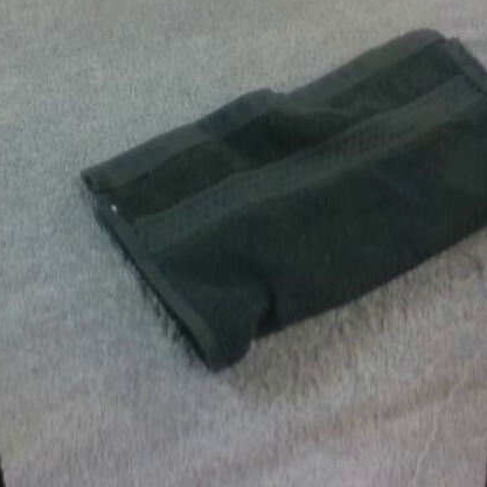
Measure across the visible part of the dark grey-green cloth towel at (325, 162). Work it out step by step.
Real size: about 13.3 cm
Opposite edges: (289, 93), (387, 280)
Size in pixels = sqrt((387 - 289)^2 + (280 - 93)^2) = 211 px
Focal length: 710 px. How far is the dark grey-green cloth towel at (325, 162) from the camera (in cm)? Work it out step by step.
Distance from the camera = focal length * real size / size in pixels = 710 * 13.3 / 211 = 44.8 cm
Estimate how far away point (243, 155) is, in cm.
42.7
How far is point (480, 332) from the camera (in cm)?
41.3
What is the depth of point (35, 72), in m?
0.434
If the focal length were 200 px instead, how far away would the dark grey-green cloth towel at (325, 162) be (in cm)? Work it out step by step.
Distance from the camera = focal length * real size / size in pixels = 200 * 13.3 / 211 = 12.6 cm
